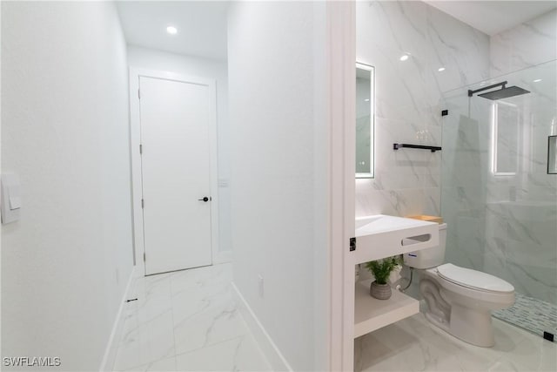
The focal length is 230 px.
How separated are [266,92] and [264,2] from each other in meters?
0.52

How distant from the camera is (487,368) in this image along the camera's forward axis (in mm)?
1367

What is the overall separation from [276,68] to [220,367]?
1721mm

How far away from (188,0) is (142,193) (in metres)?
1.89

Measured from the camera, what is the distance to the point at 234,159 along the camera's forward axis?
1.92 metres

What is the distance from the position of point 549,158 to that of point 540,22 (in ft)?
4.29

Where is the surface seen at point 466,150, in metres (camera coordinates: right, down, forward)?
(1.81, -0.34, 2.25)

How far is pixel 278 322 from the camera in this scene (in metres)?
1.31

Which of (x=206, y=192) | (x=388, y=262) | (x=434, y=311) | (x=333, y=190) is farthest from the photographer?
(x=206, y=192)

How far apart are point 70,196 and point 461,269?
2460 millimetres

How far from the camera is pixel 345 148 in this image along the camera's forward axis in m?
0.91

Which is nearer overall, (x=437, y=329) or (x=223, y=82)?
(x=437, y=329)

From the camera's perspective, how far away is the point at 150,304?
2.06 meters

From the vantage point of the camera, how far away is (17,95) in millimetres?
630

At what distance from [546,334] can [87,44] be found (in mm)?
3335

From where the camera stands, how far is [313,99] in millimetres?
949

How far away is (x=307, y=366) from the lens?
1059 millimetres

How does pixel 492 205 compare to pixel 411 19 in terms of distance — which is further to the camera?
pixel 492 205

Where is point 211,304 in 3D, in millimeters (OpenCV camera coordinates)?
(-577, 1027, 2031)

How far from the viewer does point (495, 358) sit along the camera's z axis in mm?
1437

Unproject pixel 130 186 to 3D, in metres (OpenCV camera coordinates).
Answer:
(-1.59, 0.01, 2.53)

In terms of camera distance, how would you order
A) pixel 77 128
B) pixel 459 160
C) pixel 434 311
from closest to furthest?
pixel 77 128 < pixel 434 311 < pixel 459 160

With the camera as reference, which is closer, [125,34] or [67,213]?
[67,213]
